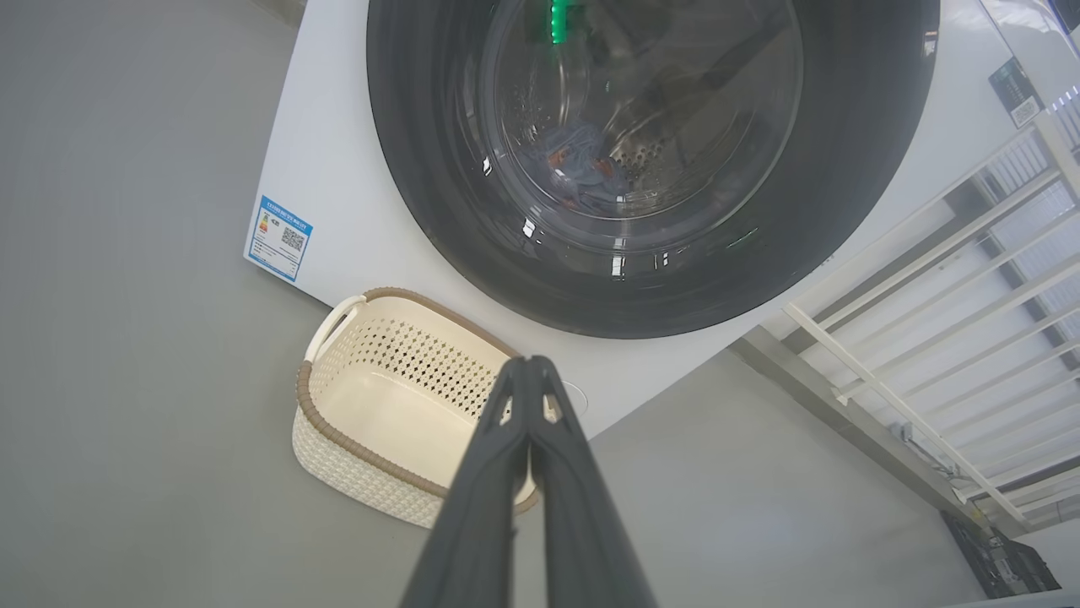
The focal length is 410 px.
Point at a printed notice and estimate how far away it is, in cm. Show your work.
Pixel: (283, 230)
Edge pixels: (254, 230), (305, 247)
Size in the image = √((305 - 254)² + (247 - 230)²) = 54 px
Actual size ≈ 7.0 cm
Distance = focal length × actual size / size in the image = 410 × 7.0 / 54 = 53.1 cm
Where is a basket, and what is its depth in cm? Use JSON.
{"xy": [402, 364], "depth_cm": 57.9}
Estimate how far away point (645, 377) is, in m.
0.575
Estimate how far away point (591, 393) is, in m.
0.608
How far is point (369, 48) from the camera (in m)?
0.357
